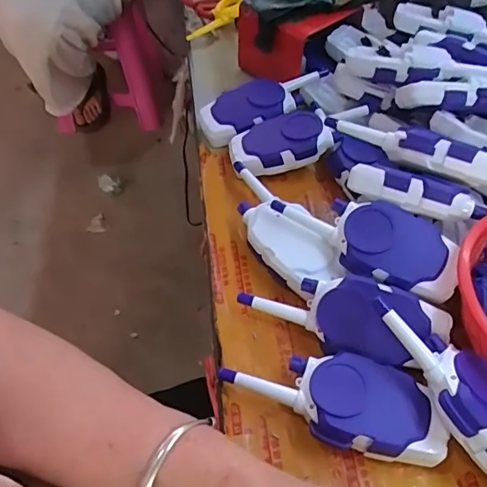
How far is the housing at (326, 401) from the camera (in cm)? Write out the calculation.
Opposite edges: (219, 368), (448, 441)
Actual size ≈ 18.0 cm
Size in pixels = √((448 - 219)² + (441 - 368)²) = 240 px
Focal length ≈ 470 px
Depth = focal length × actual size / size in pixels = 470 × 18.0 / 240 = 35.2 cm
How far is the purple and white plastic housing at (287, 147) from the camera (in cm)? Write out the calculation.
Opposite edges: (231, 161), (331, 128)
Actual size ≈ 11.4 cm
Size in pixels = √((331 - 231)² + (161 - 128)²) = 105 px
Depth = focal length × actual size / size in pixels = 470 × 11.4 / 105 = 51.0 cm
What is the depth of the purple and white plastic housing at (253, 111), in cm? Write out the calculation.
Opposite edges: (203, 135), (326, 71)
Actual size ≈ 16.5 cm
Size in pixels = √((326 - 203)² + (135 - 71)²) = 139 px
Depth = focal length × actual size / size in pixels = 470 × 16.5 / 139 = 55.8 cm
